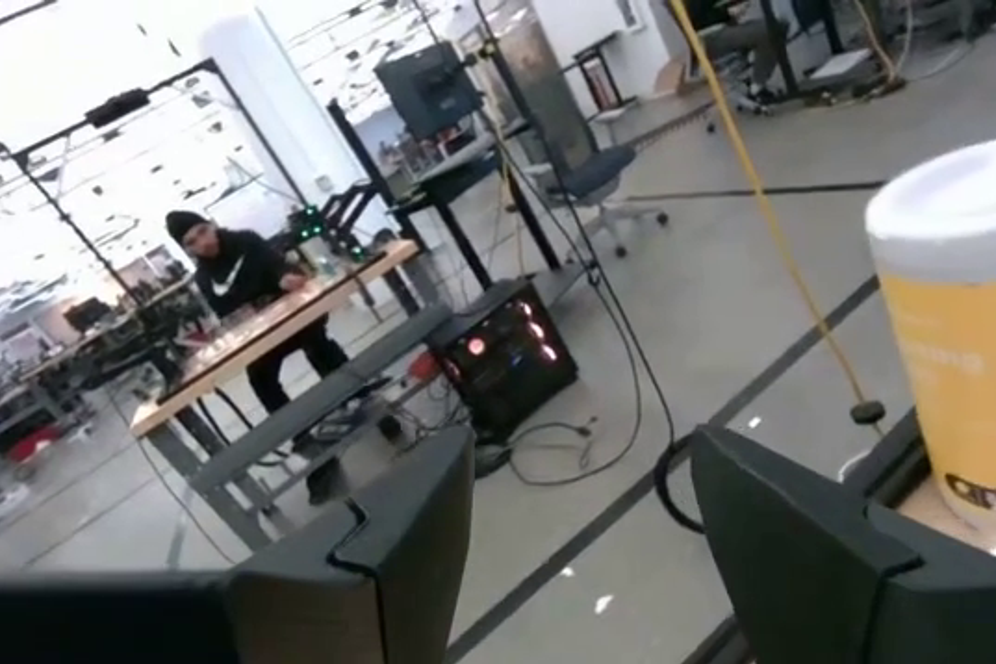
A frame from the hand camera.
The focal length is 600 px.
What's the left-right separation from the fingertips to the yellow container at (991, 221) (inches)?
Right 7.8 in
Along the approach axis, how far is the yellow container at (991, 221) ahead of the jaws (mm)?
173 mm
